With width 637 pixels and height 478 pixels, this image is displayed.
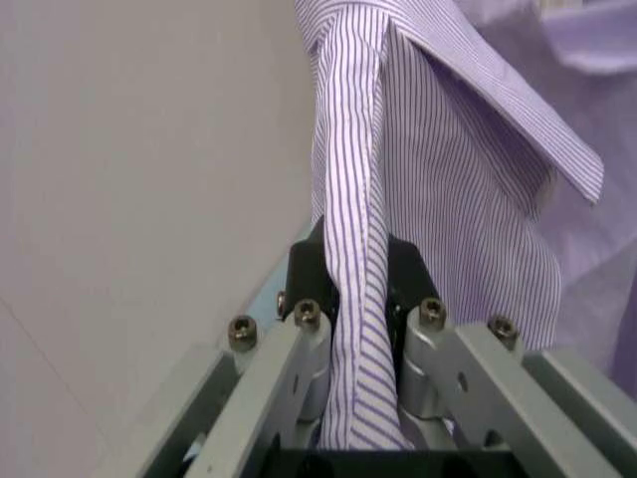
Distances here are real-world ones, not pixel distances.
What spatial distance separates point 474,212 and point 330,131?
0.098 metres

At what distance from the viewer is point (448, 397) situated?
8.7 centimetres

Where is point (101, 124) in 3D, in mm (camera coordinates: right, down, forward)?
(-267, -109, 399)

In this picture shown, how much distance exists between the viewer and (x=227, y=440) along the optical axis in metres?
0.060

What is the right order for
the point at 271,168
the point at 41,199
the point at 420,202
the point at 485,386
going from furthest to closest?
the point at 271,168
the point at 41,199
the point at 420,202
the point at 485,386

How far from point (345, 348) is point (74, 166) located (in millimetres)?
413

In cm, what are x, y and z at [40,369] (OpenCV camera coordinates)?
(-30.4, 10.6, 35.3)

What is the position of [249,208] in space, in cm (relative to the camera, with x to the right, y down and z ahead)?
(-12.6, -4.7, 61.3)

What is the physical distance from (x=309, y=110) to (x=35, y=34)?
1.675 feet

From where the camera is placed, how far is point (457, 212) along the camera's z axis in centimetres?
17.9

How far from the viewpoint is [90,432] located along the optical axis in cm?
39.5

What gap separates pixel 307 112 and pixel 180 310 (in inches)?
17.65

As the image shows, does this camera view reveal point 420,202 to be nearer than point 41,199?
Yes

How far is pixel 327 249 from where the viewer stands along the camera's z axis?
0.112 metres

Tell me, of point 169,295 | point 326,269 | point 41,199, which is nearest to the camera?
point 326,269

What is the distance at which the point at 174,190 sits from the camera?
1.590 feet

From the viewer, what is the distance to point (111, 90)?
409mm

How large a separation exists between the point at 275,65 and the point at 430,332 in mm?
653

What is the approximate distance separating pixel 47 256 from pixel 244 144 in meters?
0.328

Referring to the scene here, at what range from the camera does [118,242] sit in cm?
41.9

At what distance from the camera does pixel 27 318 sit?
343mm

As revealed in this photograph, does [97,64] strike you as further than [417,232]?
Yes

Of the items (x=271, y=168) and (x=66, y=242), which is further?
(x=271, y=168)
